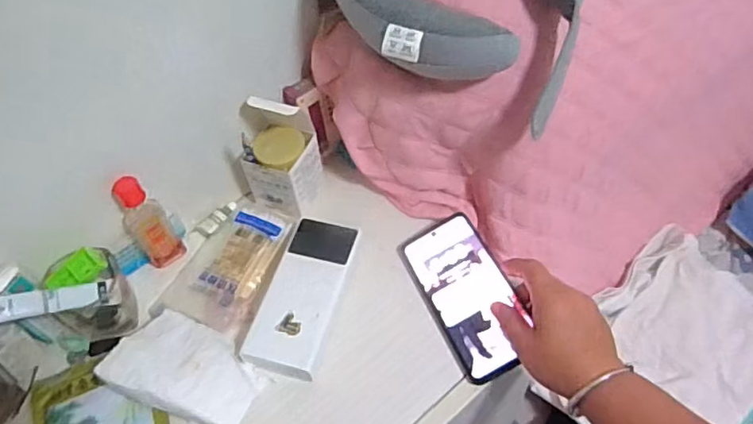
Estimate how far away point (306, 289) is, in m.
0.549
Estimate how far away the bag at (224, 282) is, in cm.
60.0
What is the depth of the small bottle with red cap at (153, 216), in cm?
57.3
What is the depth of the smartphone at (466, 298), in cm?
55.6
